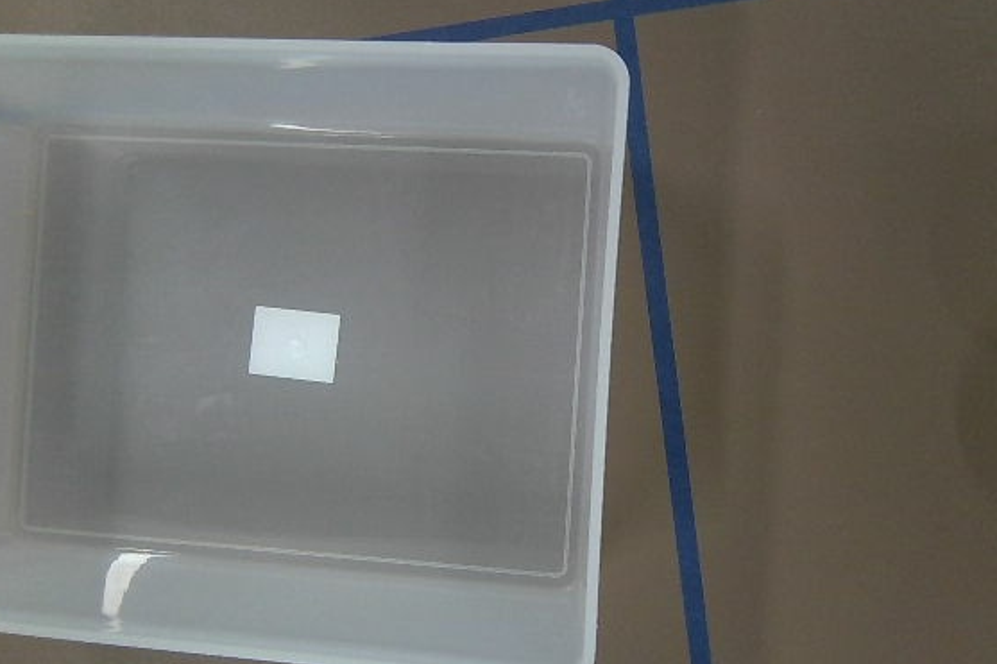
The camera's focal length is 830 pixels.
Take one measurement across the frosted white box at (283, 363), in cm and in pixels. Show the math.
Actual span ≈ 24.0 cm
Opposite edges: (279, 658), (289, 41)
Apparent span = √((289 − 279)² + (658 − 41)²) = 617 px
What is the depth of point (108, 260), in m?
0.434
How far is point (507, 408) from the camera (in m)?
0.412
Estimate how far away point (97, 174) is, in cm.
43.5
